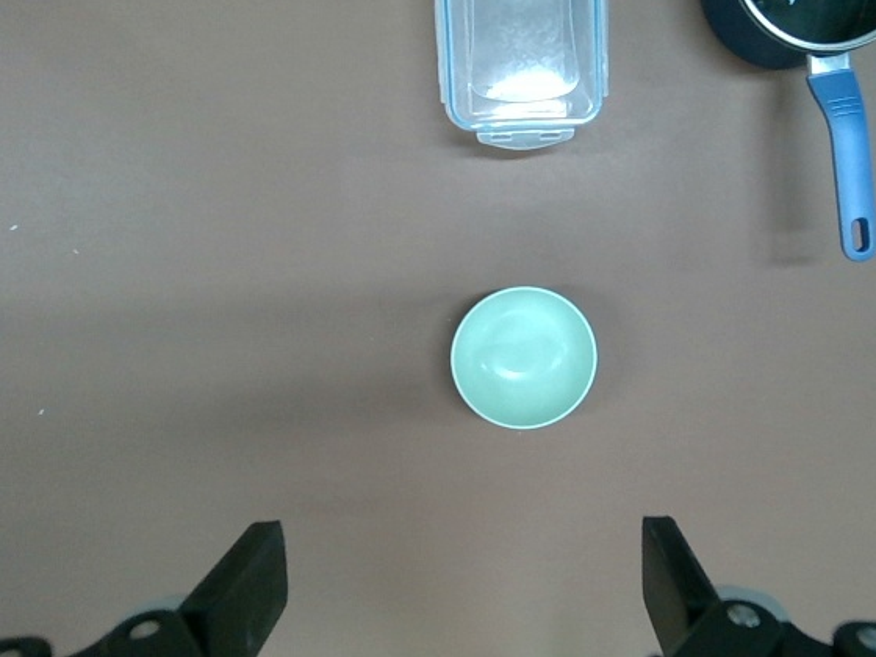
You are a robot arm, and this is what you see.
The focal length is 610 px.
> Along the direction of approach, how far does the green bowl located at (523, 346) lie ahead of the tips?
44 cm.
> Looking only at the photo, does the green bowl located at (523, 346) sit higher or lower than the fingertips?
Higher.
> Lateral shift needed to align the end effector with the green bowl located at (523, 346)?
Right by 3 cm.
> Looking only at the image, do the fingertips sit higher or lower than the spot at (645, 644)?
Higher.
